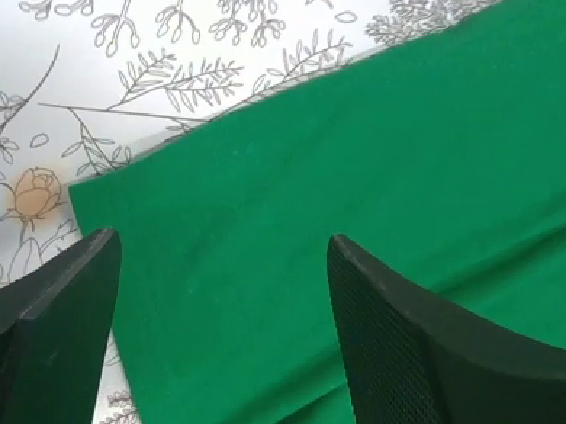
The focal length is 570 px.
Find the depth of point (273, 298). (Unit: cm) -> 24.7 centimeters
Point (156, 204) is how far from point (259, 339) (cm)? -> 7.5 centimeters
hey which is further back, point (156, 204) or point (555, 330) -> point (555, 330)
Please tell me the depth of point (93, 304) as seen from the camera. (Unit: cm) -> 12.5 centimeters
Between point (42, 230) and point (259, 339), which is at greater depth? -> point (259, 339)
How far is point (391, 339) from me, looking through this camera (cm)? -> 9.6 centimeters
Find the real distance, not the image one, between point (391, 339) and point (42, 230). (Unit: cm) -> 15.4 centimeters
